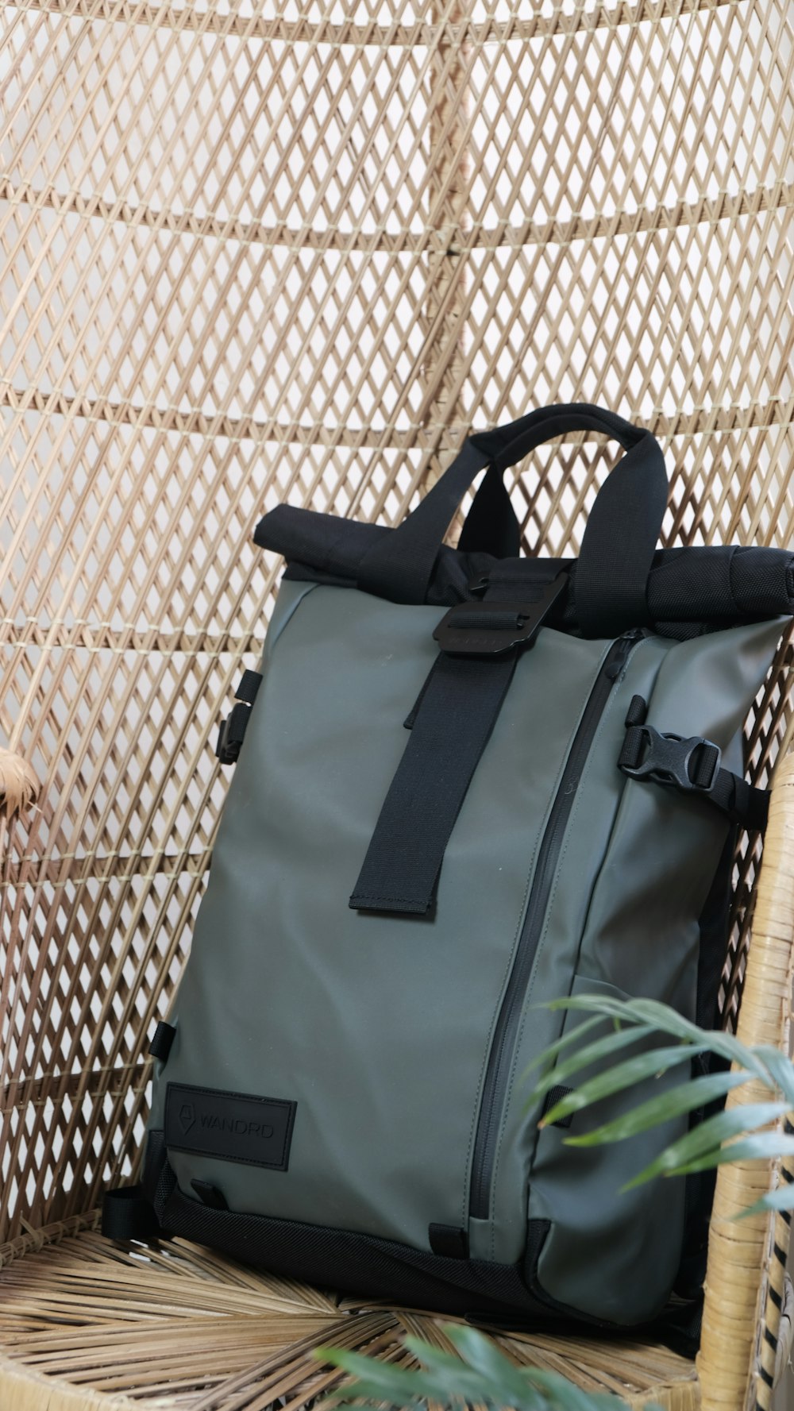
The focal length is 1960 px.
Q1. What does the bag side panel at pixel [653, 967] measure lengthwise? (in feet)
A1. Around 1.3 ft

Q2. What distance separates the black carry handle at pixel [494, 530] from the black zipper at pixel [536, 929]? (in feet)
A2. Around 1.2 ft

Q3. Does the black carry handle at pixel [494, 530] stretch wider than 0.7 ft? (Y/N)
A3. N

